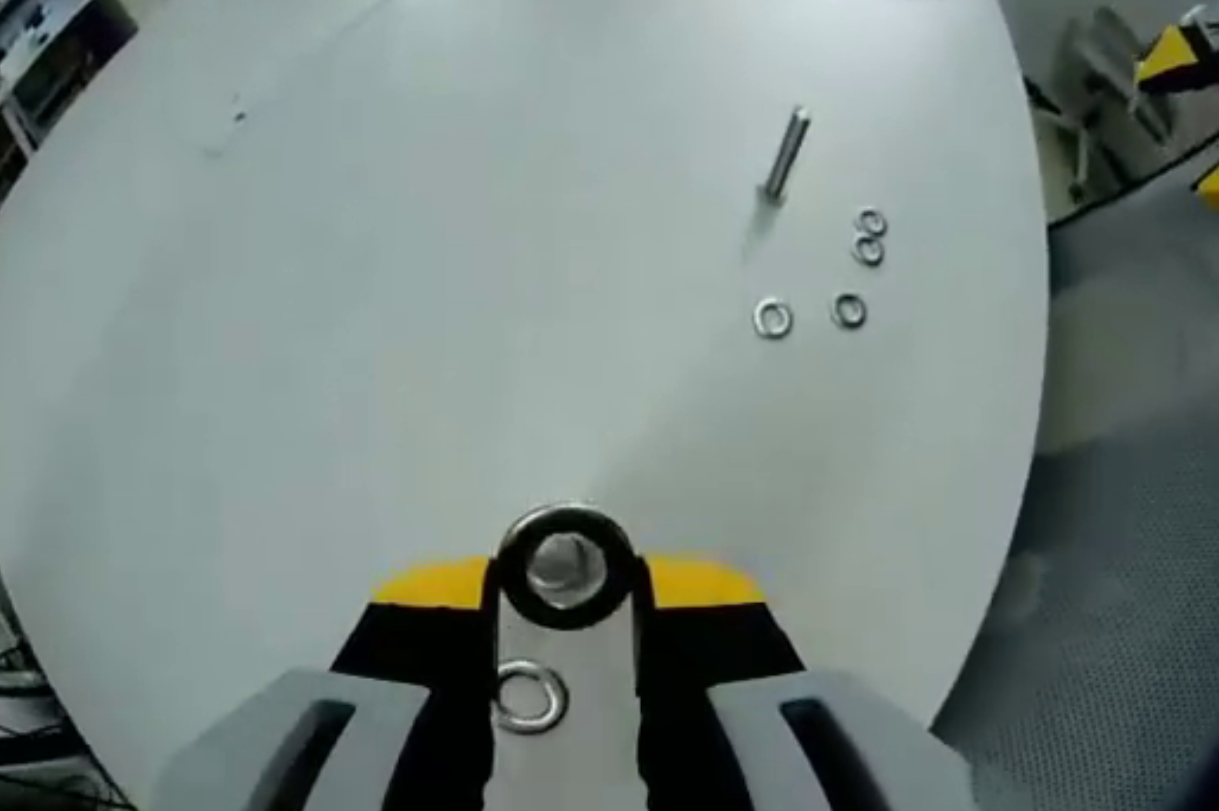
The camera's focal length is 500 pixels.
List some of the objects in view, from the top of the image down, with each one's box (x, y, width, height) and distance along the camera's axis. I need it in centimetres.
1. metal bolt: [761, 107, 50, 97], 18.4 cm
2. metal bolt: [526, 531, 81, 78], 18.1 cm

